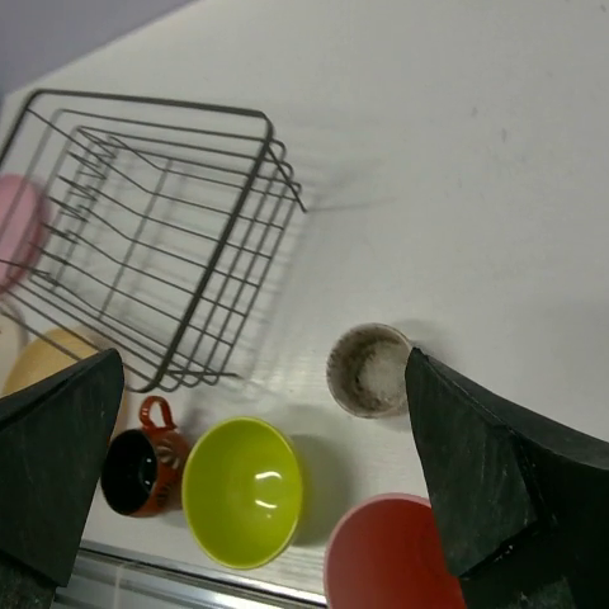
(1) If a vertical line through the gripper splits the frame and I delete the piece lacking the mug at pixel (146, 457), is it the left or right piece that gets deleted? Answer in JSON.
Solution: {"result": "right"}
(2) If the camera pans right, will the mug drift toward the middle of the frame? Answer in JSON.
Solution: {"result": "no"}
